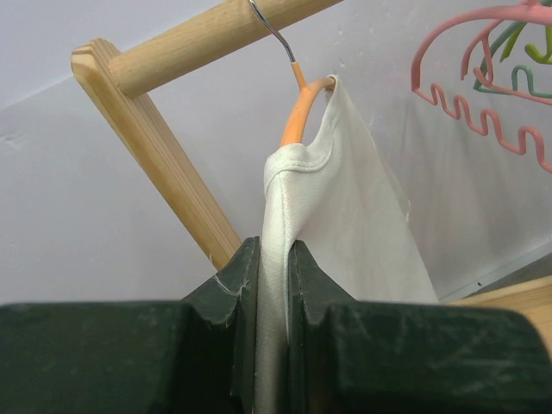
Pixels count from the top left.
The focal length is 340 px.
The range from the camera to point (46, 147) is 384 mm.
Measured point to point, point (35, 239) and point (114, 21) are 281 mm apart.
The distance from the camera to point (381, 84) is 440 mm.
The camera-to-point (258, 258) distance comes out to 126 mm.
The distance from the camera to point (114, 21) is 350 mm.
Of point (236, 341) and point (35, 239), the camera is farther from point (35, 239).
